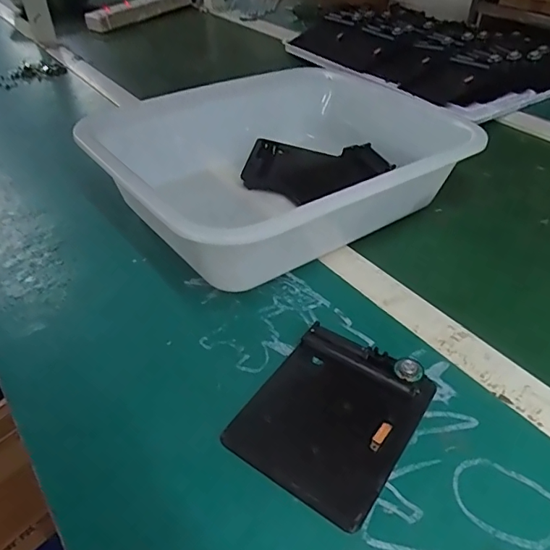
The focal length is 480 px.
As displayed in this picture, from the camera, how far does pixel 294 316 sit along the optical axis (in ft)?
1.416

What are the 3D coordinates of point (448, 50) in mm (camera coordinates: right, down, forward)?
(295, -383, 823)

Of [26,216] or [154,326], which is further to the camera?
[26,216]

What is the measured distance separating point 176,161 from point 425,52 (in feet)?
1.709

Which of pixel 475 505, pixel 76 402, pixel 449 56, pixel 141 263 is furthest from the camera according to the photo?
pixel 449 56

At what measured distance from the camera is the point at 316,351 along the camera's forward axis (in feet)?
1.295

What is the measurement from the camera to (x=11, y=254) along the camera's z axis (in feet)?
1.693

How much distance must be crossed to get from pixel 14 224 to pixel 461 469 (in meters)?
0.519

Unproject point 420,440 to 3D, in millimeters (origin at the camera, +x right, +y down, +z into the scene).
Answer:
(102, 116, 340)

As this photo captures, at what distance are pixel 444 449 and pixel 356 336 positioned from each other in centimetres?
11.2

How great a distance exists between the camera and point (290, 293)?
1.487ft

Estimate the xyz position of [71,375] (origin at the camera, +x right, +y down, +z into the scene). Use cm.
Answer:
(-16.9, 8.3, 40.0)

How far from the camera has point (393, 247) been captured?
0.510 metres

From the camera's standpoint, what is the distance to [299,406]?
0.357 m

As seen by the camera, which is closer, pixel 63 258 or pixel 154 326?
pixel 154 326

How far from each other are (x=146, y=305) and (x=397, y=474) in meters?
0.257

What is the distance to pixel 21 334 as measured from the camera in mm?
431

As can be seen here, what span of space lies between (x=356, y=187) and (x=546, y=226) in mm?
269

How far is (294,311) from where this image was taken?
0.437 meters

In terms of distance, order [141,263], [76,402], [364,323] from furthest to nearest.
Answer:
[141,263] > [364,323] > [76,402]

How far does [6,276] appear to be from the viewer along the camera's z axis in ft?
1.603

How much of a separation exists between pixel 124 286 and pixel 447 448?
1.028 feet

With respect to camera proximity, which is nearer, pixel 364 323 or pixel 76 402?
pixel 76 402
